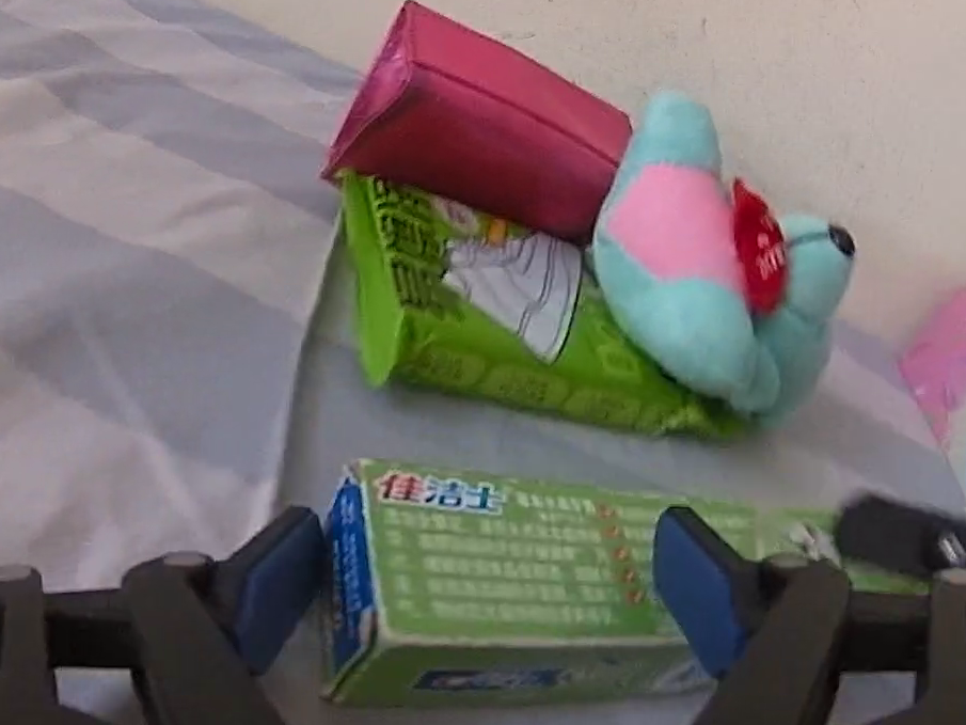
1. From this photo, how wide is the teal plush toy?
55 mm
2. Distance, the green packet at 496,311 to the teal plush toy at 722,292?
62 mm
